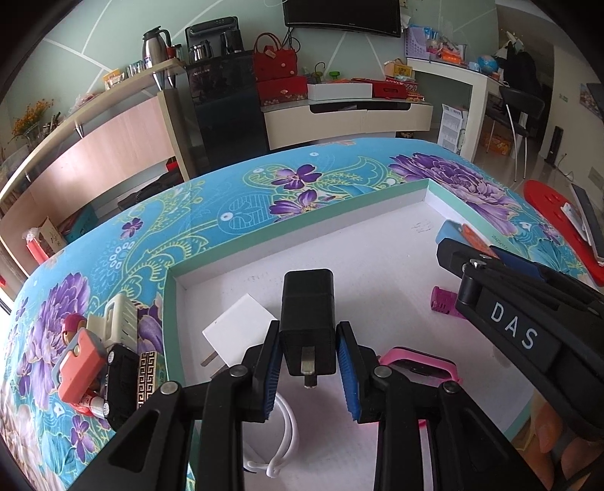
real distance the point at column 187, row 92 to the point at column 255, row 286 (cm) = 138.6
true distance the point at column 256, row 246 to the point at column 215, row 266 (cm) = 4.0
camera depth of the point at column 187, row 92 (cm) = 90.5
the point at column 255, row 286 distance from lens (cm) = 18.9
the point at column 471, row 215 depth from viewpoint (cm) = 19.3
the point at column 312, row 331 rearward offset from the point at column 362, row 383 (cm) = 3.3
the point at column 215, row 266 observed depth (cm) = 19.2
